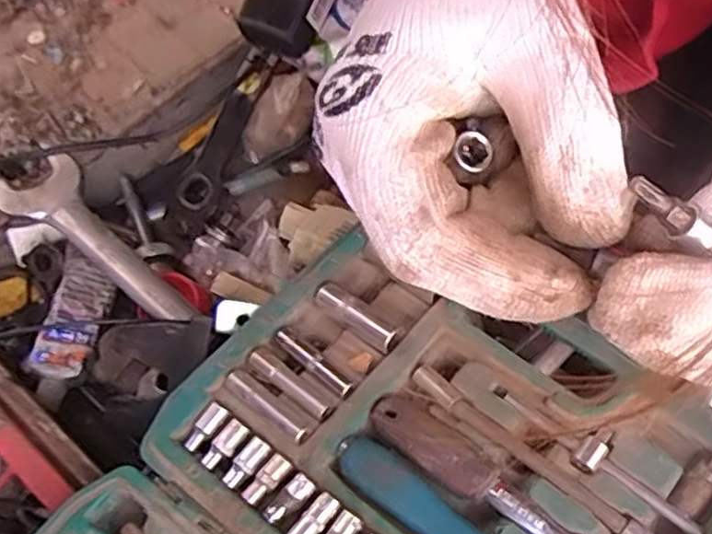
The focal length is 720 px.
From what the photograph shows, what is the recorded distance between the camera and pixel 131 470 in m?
0.35

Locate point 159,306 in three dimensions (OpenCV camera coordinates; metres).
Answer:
(-0.115, 0.024, 0.450)

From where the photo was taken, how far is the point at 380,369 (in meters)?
0.37

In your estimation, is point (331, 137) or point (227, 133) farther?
point (227, 133)

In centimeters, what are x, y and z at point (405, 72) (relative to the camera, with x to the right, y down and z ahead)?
(1.3, -5.0, 18.9)

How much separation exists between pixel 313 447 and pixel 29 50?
1552 millimetres

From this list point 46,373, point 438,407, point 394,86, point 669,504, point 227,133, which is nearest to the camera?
point 394,86

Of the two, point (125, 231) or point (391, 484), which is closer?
point (391, 484)

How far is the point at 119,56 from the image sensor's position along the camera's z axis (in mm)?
1668

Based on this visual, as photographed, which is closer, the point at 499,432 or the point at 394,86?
the point at 394,86

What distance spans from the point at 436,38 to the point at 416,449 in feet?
0.67

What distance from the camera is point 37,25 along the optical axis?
1.68 meters

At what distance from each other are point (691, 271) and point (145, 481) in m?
0.27

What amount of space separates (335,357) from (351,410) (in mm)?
34

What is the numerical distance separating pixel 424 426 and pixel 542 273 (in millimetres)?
177

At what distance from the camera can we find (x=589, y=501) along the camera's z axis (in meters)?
0.32

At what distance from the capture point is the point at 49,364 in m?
0.44

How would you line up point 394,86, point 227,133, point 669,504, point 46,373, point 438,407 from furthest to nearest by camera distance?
point 227,133, point 46,373, point 438,407, point 669,504, point 394,86

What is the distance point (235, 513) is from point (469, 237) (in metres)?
0.20

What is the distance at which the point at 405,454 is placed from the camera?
338 mm

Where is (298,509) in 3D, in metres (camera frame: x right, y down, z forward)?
(-0.025, 0.111, 0.328)

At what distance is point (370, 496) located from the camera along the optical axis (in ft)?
1.08

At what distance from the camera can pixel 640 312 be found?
0.17 meters
